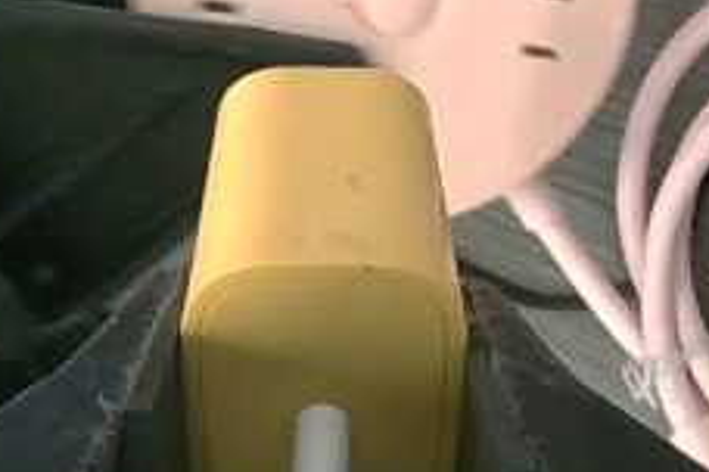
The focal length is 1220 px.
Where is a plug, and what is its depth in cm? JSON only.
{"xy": [321, 281], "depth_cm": 11.5}
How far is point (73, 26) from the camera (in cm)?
22.0
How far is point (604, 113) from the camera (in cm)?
30.6
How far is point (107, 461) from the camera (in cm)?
9.5
